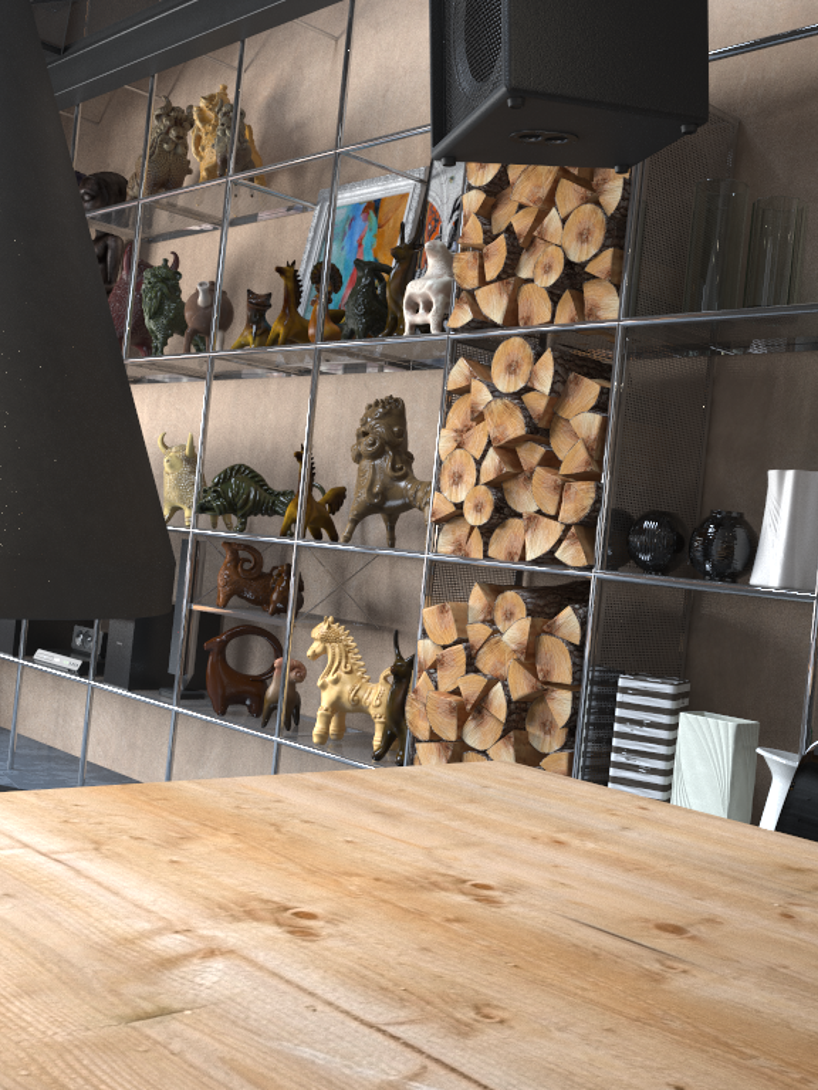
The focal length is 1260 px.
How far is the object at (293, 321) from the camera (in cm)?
395.1
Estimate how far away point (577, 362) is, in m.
3.004
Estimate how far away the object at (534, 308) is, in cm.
324.1
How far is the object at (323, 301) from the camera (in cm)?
381.6
